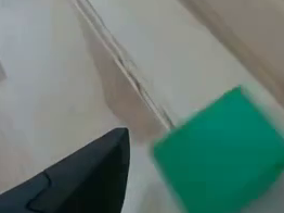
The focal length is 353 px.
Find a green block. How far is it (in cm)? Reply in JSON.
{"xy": [221, 156], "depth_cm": 10.8}
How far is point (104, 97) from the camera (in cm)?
14.6
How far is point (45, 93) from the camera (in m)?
0.148
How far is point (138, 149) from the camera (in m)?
0.132
